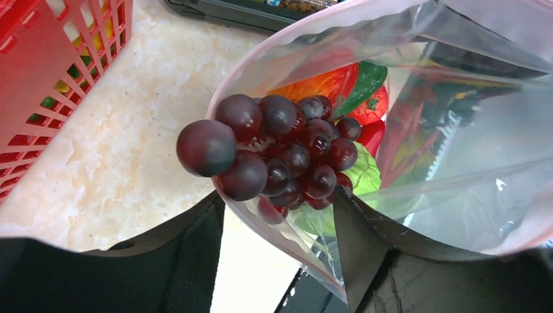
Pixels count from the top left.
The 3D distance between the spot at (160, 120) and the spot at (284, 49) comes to 24.8 cm.
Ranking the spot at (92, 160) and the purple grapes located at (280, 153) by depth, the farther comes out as the spot at (92, 160).
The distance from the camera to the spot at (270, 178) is 13.0 cm.
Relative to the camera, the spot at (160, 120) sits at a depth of 32.4 cm.
